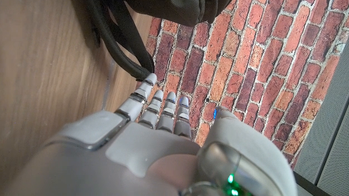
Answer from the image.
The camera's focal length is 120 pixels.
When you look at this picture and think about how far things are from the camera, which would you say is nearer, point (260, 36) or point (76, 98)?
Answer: Point (76, 98) is nearer.
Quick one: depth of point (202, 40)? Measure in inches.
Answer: Maybe 21.1 inches.
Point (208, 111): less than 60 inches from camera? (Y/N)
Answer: Y.
